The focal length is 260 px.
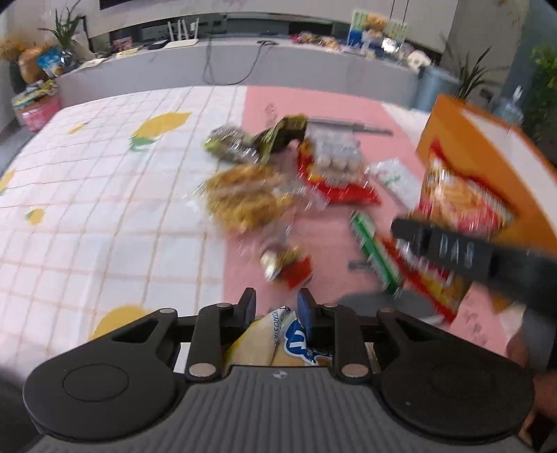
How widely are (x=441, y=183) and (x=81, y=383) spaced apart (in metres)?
0.194

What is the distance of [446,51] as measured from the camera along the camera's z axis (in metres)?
1.268

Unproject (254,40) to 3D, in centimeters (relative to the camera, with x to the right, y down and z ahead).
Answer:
(-15.5, -116.5, 125.4)

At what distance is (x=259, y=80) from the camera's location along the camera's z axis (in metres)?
1.349

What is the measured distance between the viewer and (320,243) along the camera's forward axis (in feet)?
0.832

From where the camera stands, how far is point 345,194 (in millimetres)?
272

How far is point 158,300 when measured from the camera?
20.2cm

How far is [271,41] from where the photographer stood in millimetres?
1264

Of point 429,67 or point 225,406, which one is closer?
point 225,406

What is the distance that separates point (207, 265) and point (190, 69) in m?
1.499

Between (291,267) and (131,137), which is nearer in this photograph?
(291,267)

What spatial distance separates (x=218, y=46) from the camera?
1160mm

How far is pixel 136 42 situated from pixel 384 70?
167.8 centimetres

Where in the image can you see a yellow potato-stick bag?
(269, 343)

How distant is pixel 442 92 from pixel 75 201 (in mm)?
1701

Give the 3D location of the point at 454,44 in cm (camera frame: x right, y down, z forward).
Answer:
(128.1, -138.5, 119.0)

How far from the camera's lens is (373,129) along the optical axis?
1.347 ft

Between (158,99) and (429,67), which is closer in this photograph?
(158,99)
